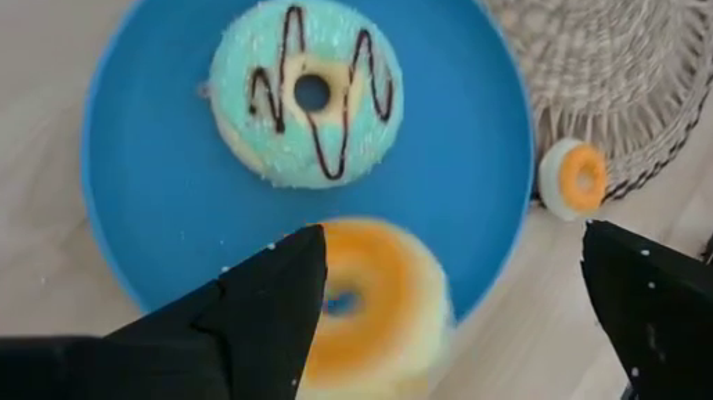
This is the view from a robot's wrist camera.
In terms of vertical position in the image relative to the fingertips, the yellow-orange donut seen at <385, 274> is further down.
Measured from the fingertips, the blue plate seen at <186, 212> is 4.9 inches away.
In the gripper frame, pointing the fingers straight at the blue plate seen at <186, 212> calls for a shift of 4.0 inches left and 1.1 inches down.
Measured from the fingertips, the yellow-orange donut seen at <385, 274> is 3.3 inches away.
